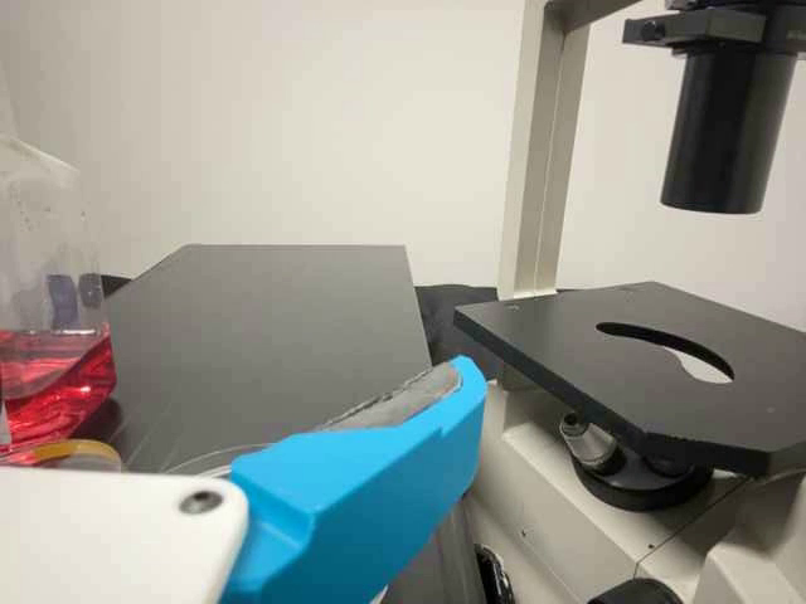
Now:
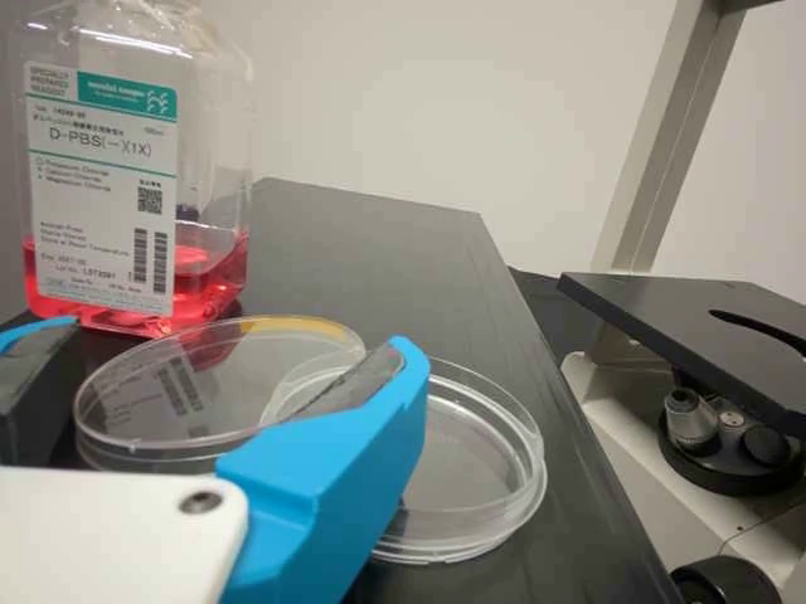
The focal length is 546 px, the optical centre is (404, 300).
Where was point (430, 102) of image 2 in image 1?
[356, 138]
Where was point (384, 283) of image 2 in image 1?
[282, 347]
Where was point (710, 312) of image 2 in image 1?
[598, 327]
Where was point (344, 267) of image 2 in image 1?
[242, 335]
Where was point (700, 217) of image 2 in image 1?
[638, 207]
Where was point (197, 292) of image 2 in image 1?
[42, 408]
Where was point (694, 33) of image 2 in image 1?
[543, 57]
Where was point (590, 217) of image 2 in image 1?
hidden
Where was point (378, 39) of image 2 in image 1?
[295, 85]
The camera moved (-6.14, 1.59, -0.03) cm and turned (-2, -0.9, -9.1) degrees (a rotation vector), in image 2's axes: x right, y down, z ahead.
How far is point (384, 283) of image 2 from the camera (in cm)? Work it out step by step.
In image 1: (282, 347)
Lens distortion: small
Corrected for the turn = (282, 347) rotated by (2, 0.9, 9.1) degrees = (287, 309)
Shift in x = 287 - 384 = -97 px
Pixels from centre = 287 - 404 = -117 px
Depth = (focal length * move right - pixels from centre * move ahead) / shift = (546 * (-6.14) - (-117) * (-0.03)) / (-97) = (-3352.44 - 3.51) / (-97) = -3355.95 / (-97) = 34.6 cm
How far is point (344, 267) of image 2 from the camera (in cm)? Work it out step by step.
In image 1: (242, 335)
Lens distortion: small
Corrected for the turn = (242, 335) rotated by (2, 0.9, 9.1) degrees = (249, 291)
Shift in x = 249 - 344 = -95 px
Pixels from centre = 249 - 404 = -155 px
Depth = (focal length * move right - pixels from centre * move ahead) / shift = (546 * (-6.14) - (-155) * (-0.03)) / (-95) = (-3352.44 - 4.65) / (-95) = -3357.09 / (-95) = 35.3 cm
